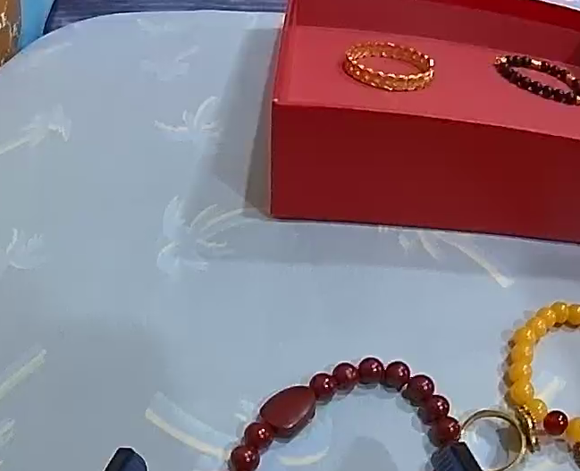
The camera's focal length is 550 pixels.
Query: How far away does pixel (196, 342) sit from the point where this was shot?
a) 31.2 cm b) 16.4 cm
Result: b
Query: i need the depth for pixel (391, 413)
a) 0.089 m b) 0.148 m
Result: b
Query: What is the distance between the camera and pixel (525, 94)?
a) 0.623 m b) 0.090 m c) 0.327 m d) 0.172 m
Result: c
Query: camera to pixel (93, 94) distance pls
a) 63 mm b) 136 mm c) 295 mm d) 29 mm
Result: c
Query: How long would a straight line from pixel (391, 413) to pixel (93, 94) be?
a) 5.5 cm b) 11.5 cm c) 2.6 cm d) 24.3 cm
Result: d
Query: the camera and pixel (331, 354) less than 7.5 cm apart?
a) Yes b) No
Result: b
